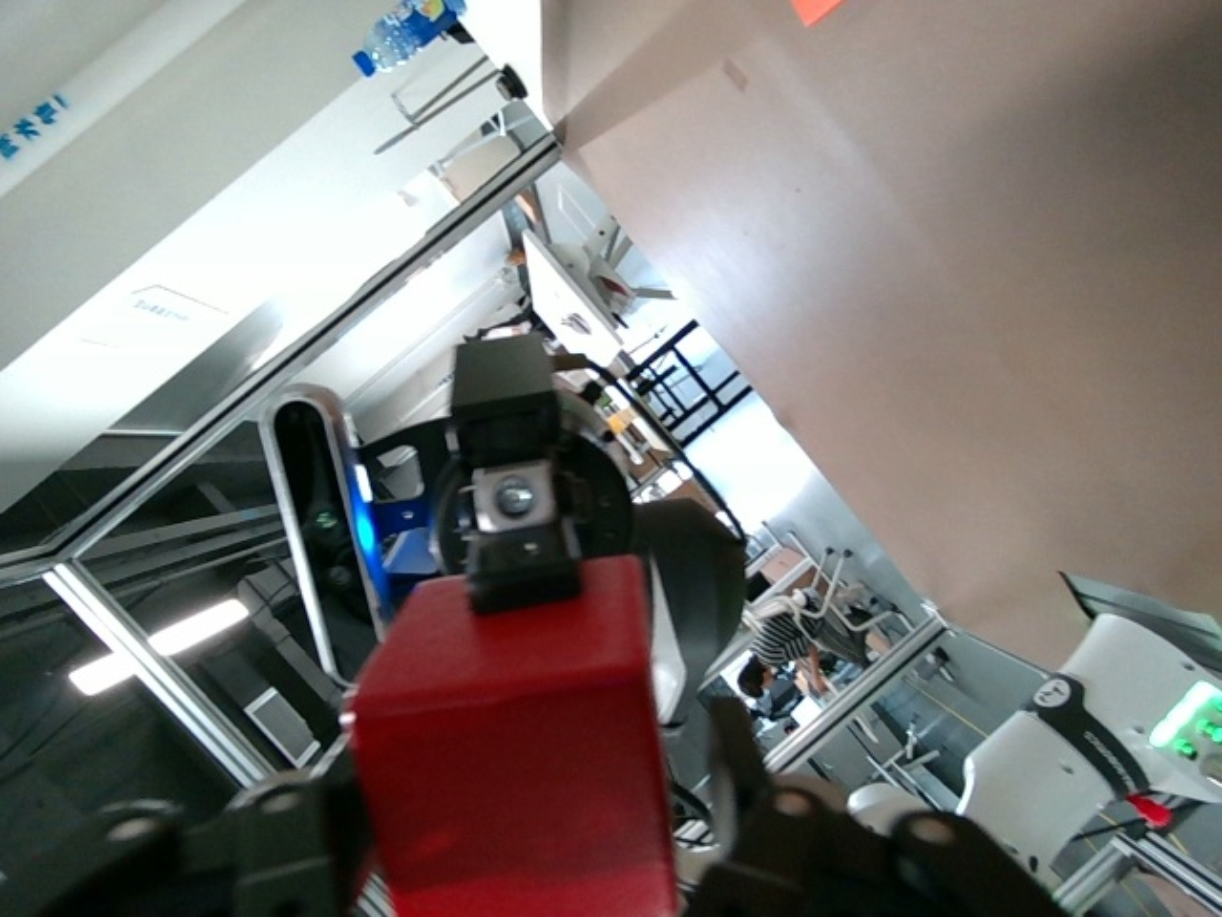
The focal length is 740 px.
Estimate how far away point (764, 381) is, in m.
1.30
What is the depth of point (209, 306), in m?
2.86
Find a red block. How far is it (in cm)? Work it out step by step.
Position in the image: (506, 746)
Edges: (357, 766), (657, 734)
Span in pixels = √((657 − 357)² + (766 − 734)²) = 302 px
Real span ≈ 4.8 cm
Depth = focal length × real span ÷ span in pixels = 740 × 4.8 ÷ 302 = 11.8 cm
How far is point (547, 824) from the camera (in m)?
0.12
